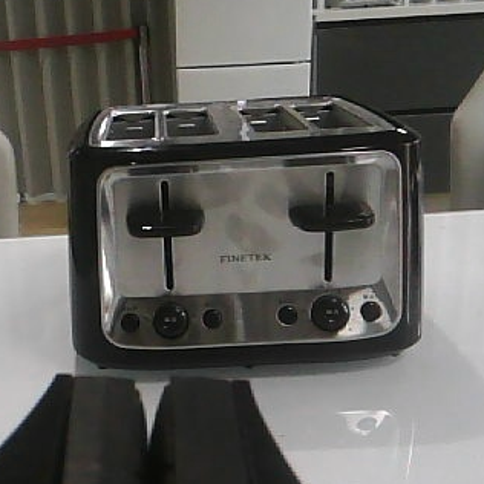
Operator: For a two-finger grasp, how wide is the toaster? Report lengths in inches. Number only.
Robot: 9.7
